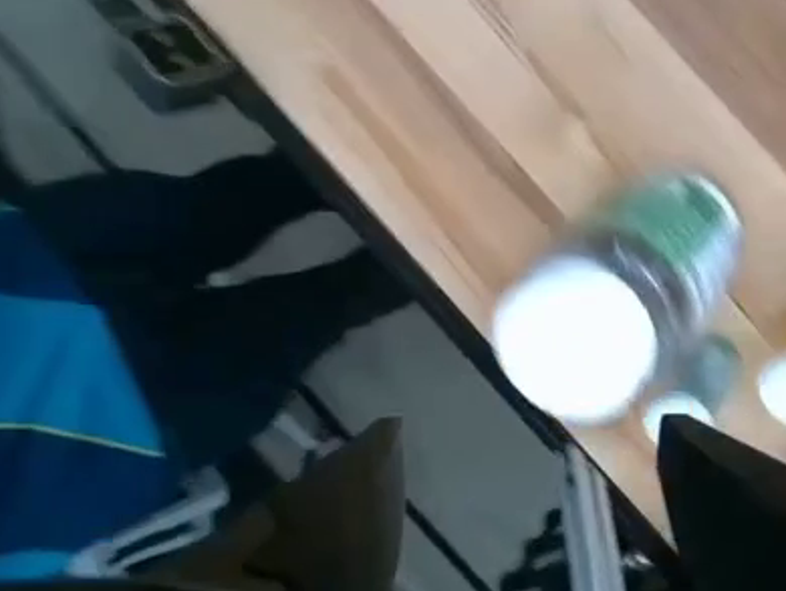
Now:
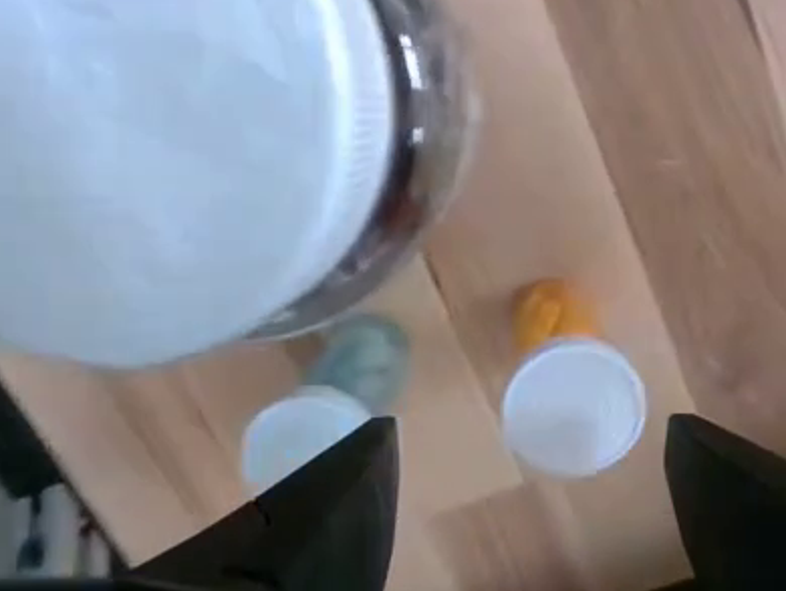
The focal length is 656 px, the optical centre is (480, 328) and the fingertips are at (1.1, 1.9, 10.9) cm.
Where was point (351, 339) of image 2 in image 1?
[700, 354]
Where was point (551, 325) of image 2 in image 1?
out of view
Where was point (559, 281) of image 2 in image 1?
out of view
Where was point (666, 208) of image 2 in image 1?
out of view
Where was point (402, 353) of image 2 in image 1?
[733, 356]
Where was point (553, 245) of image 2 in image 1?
out of view
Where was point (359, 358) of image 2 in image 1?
[705, 364]
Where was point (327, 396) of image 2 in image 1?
[679, 395]
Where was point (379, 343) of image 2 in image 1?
[716, 353]
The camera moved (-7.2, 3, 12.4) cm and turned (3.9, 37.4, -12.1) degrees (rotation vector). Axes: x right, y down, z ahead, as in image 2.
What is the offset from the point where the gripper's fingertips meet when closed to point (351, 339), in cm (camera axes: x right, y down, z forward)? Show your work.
In image 1: (700, 354)
Lens distortion: small
Without the rotation = (700, 354) rotated by (-3.9, -37.4, 12.1) degrees = (243, 400)
Disparity in x = 243 − 351 = -108 px
Pixels from centre = 243 − 480 = -237 px
Depth = (focal length × move right − pixels from centre × move ahead) ÷ disparity = (656 × (-7.2) − (-237) × 12.4) ÷ (-108) = (-4723.2 − (-2938.8)) ÷ (-108) = -1784.4 ÷ (-108) = 16.5 cm
Right of the camera = (x − centre x) × depth ÷ focal length = (351 − 480) × 16.5 ÷ 656 = -3.2 cm
Down from the camera = (y − centre y) × depth ÷ focal length = (339 − 328) × 16.5 ÷ 656 = 0.3 cm
From the fingertips = (right, down, depth) − fingertips = (-3.2, 0.3, 16.5) − (1.1, 1.9, 10.9) = (-4.3, -1.6, 5.6) cm
Would closing now pinch that exact spot? no
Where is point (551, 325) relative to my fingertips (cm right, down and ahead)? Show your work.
In image 1: out of view, so can't triangulate
Depth ≈ 16.5 cm
Right of the camera = (x − centre x) × depth ÷ focal length = (551 − 480) × 16.5 ÷ 656 = 1.8 cm
Down from the camera = (y − centre y) × depth ÷ focal length = (325 − 328) × 16.5 ÷ 656 = -0.1 cm
From the fingertips = (right, down, depth) − fingertips = (1.8, -0.1, 16.5) − (1.1, 1.9, 10.9) = (0.7, -2.0, 5.6) cm
Would closing now pinch that exact spot? no
